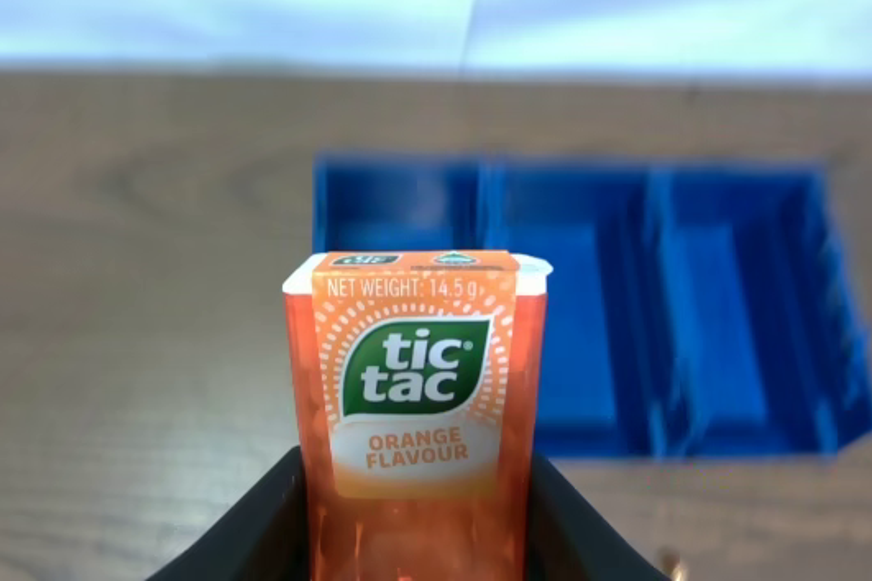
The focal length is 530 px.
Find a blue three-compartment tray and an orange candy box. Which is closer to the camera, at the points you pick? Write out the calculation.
Blue three-compartment tray: pixel (746, 319), depth ≈ 36.0 cm
Orange candy box: pixel (417, 407), depth ≈ 7.2 cm
Comparison: 7.2 < 36.0
Closer: orange candy box
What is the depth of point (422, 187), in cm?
31.5
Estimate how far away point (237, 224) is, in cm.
37.2
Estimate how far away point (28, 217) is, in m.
0.36
